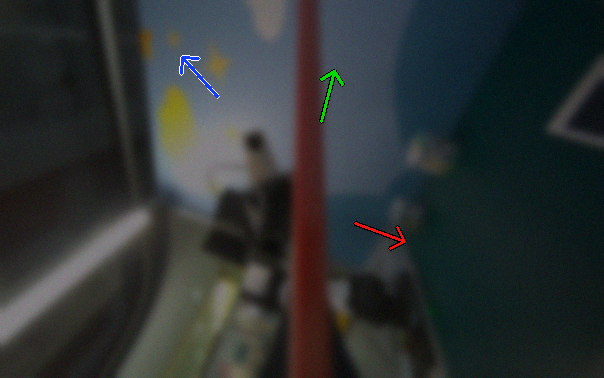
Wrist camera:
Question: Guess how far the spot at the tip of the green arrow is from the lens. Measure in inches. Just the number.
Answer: 22.8

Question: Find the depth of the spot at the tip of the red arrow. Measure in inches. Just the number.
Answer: 24.4

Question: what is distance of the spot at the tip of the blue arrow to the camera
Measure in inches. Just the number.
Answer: 26.4

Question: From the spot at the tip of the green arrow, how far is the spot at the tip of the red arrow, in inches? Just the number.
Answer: 19.4

